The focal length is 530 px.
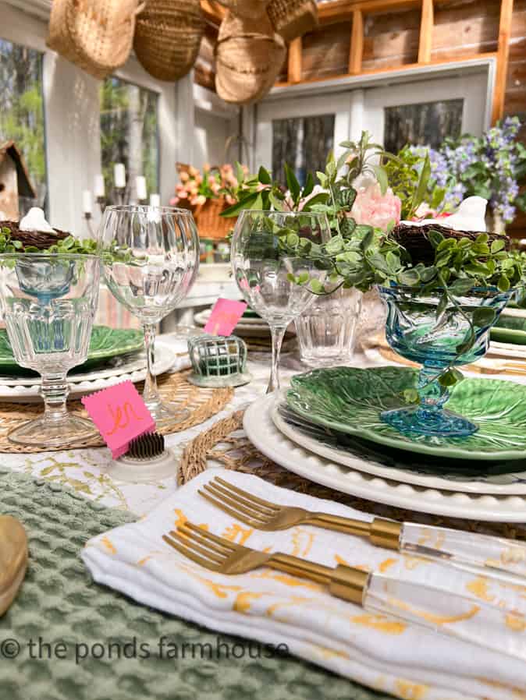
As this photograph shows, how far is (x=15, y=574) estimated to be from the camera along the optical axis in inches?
12.2

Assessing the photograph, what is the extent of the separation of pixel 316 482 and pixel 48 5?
262cm

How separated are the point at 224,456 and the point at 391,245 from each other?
257 millimetres

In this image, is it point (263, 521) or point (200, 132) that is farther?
point (200, 132)

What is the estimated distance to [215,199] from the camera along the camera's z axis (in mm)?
2516

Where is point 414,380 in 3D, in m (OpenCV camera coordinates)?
(0.19, 0.04, 0.65)

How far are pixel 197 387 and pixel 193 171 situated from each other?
196 cm

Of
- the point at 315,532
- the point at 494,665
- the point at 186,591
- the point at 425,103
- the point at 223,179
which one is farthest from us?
the point at 425,103

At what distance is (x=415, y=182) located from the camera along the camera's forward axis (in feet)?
3.41

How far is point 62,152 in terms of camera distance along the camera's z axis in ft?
8.39

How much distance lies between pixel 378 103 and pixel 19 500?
3579 millimetres

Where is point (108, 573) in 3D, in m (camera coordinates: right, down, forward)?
(-0.09, 0.14, 0.32)

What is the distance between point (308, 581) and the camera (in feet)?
1.01

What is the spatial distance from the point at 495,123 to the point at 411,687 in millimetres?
3333

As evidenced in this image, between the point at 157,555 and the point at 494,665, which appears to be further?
the point at 157,555

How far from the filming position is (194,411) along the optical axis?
0.69 metres

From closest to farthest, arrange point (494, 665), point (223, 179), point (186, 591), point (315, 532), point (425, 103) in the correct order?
1. point (494, 665)
2. point (186, 591)
3. point (315, 532)
4. point (223, 179)
5. point (425, 103)

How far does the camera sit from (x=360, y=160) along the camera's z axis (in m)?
0.85

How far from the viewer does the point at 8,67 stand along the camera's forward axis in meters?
2.25

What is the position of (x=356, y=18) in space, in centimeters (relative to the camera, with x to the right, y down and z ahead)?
(57, -203, 324)

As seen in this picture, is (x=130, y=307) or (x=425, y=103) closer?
(x=130, y=307)

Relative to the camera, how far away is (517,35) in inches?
114

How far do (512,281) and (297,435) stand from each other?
232mm
